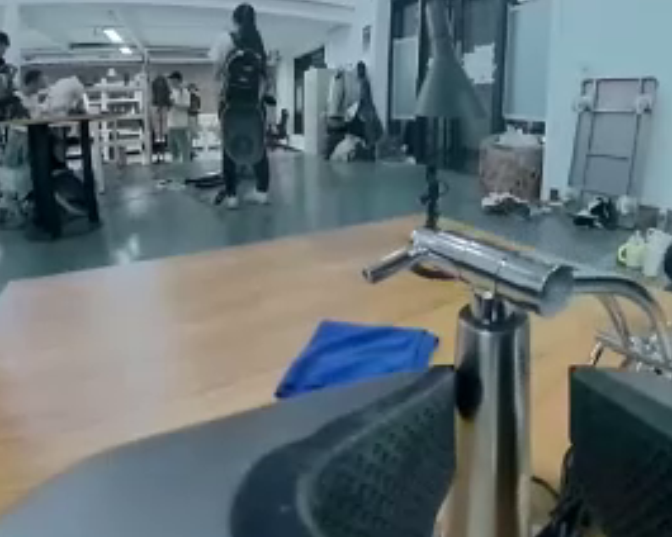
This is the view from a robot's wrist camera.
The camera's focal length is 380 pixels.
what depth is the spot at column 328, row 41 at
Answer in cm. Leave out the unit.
580.0
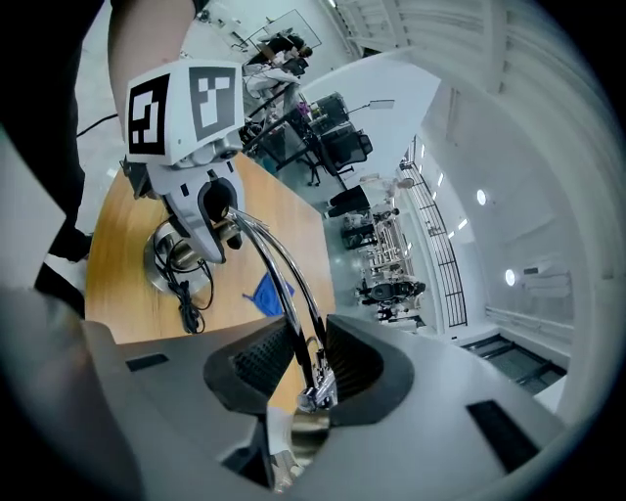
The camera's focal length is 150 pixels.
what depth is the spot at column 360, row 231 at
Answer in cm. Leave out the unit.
312.8
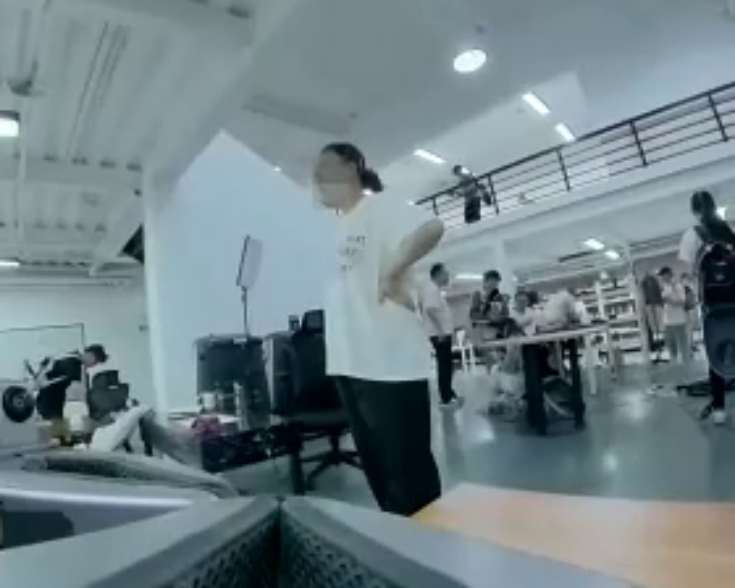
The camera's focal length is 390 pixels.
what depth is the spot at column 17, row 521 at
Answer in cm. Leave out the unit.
7.5
